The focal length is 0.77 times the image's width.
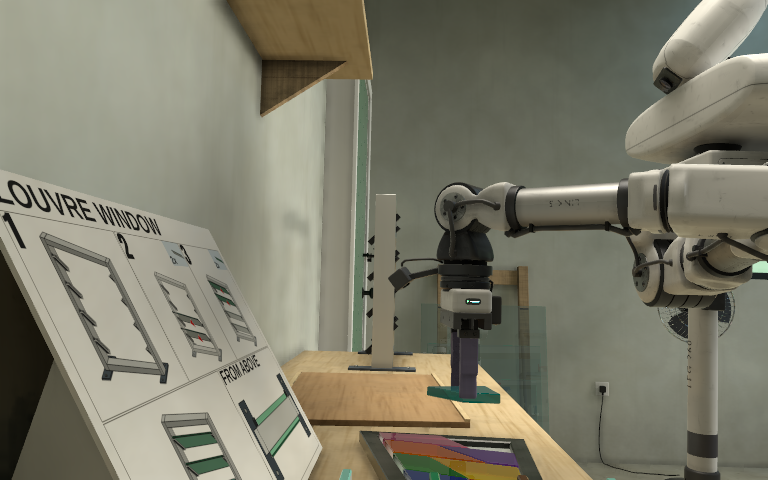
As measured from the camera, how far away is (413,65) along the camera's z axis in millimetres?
3903

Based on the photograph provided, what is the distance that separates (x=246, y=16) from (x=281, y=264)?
0.617 meters

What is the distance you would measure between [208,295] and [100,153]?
170 mm

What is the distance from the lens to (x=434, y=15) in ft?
12.876

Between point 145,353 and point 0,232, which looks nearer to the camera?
point 0,232

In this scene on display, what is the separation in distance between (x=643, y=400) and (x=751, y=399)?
0.658m

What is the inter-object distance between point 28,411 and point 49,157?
200 millimetres

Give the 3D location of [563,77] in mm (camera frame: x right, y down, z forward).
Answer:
(1160, -1051, 3871)

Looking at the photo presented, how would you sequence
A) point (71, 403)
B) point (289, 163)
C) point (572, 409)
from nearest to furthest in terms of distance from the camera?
point (71, 403) → point (289, 163) → point (572, 409)

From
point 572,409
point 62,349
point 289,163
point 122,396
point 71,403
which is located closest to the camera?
point 62,349

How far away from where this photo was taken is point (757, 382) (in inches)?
145.50

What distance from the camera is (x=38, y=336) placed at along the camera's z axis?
47.4 cm

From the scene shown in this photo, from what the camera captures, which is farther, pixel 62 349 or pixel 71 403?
pixel 71 403

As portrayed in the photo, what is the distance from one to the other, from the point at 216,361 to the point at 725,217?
501 mm

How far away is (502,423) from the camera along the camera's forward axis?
35.20 inches

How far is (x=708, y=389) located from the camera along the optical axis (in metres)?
1.059

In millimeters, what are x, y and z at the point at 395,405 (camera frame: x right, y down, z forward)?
(19, 266, 964)

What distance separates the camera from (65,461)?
0.392m

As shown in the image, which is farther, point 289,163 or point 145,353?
point 289,163

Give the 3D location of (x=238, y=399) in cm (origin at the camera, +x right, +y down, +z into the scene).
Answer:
(-13.0, 14.2, 53.3)

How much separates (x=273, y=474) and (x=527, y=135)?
3.590 metres

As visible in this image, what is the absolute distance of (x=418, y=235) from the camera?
381.9 cm

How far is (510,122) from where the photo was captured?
151.90 inches
